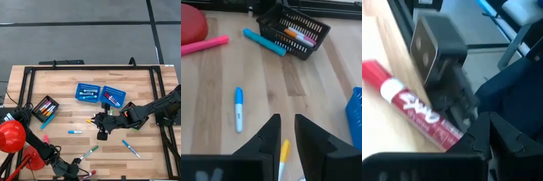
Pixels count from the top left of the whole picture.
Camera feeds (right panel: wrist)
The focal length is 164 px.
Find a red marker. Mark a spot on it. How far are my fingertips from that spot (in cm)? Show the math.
Where the fingertips would meet: pixel (489, 120), depth ≈ 11.0 cm
Red marker: pixel (408, 105), depth ≈ 11.9 cm
Forward = object depth - fingertip depth = 11.9 - 11.0 = 0.9 cm
Right of the fingertips ≈ -5.8 cm
Down from the fingertips ≈ -0.9 cm
Total distance = √(forward² + right² + down²) = √(0.9² + (-5.8)² + (-0.9)²) = 5.9 cm
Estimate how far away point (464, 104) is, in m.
0.122
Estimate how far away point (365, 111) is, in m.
0.121
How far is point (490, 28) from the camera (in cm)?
182.0
